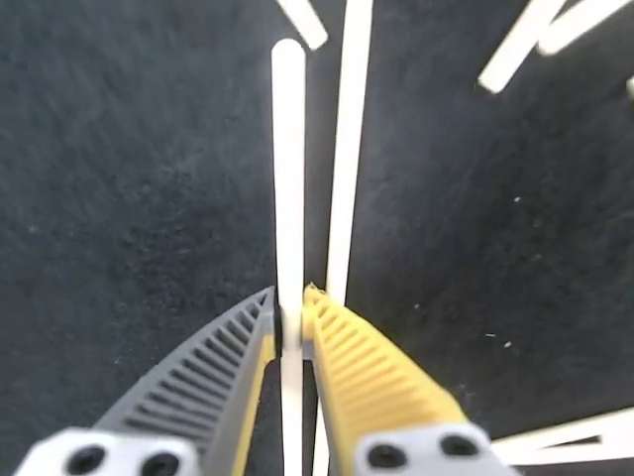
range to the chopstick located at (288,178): 4.2 inches.
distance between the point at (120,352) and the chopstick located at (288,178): 3.3 inches.
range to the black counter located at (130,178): 4.6 inches.
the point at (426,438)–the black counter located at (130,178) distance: 3.6 inches.
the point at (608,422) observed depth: 6.1 inches.
